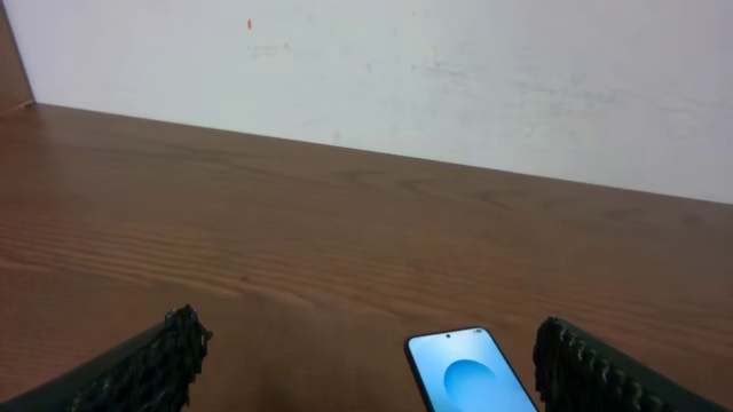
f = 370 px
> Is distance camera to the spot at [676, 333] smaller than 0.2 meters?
nope
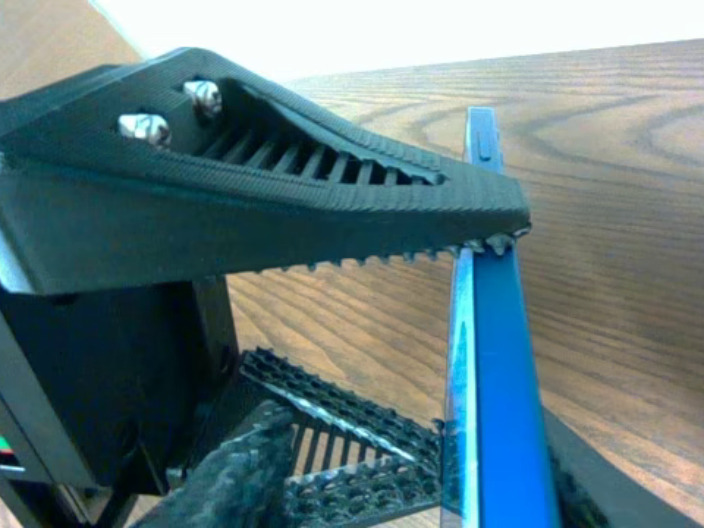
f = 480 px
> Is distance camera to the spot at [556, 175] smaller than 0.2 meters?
nope
